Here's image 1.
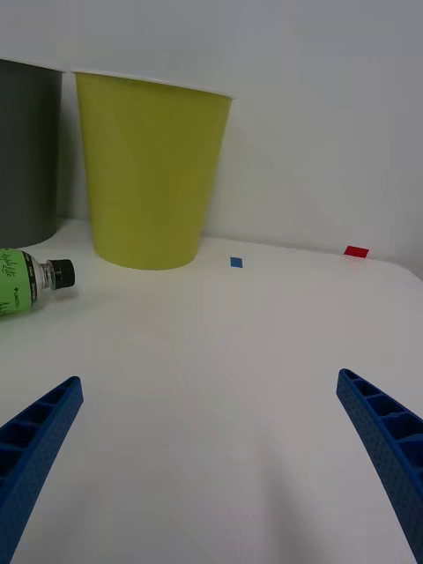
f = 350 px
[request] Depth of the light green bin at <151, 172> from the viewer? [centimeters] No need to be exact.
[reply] 41
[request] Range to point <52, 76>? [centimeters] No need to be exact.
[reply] 42
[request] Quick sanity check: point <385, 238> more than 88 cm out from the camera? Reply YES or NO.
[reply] NO
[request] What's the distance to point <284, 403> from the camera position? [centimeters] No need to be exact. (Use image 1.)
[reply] 29
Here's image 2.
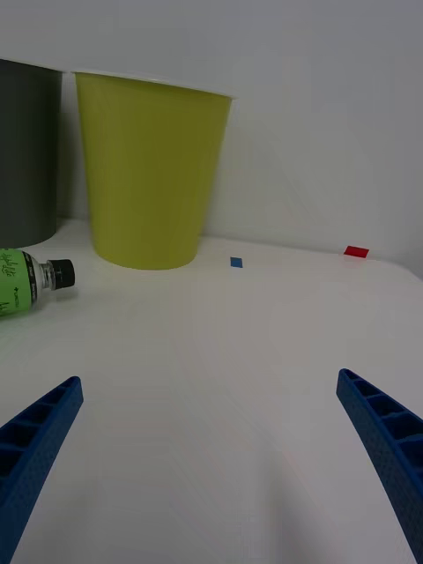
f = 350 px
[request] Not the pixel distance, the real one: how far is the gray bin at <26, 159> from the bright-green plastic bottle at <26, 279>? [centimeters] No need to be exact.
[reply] 20
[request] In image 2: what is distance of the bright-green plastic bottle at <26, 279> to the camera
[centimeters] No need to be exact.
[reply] 33
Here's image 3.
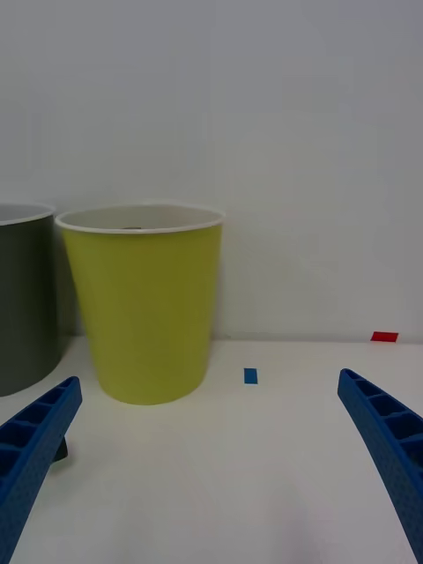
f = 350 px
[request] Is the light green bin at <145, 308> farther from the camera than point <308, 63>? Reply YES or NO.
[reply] NO
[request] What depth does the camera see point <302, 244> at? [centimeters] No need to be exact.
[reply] 53
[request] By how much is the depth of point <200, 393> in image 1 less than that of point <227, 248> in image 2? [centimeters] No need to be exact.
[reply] 31
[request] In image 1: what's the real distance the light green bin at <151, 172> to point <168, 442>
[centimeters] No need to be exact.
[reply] 30
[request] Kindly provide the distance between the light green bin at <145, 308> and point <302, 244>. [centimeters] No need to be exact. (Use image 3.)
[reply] 27
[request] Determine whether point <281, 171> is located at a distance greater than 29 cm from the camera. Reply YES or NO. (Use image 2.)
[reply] YES
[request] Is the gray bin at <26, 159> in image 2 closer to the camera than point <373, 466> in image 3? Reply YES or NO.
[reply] NO
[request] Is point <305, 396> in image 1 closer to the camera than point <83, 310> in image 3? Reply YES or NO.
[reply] YES
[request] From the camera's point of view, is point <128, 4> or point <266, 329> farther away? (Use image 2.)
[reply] point <128, 4>
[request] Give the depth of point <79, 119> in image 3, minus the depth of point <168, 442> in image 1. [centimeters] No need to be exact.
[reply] 22
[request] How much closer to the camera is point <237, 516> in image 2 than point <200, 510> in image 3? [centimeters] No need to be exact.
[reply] 11
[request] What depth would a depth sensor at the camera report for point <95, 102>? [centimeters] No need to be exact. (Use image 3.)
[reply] 46
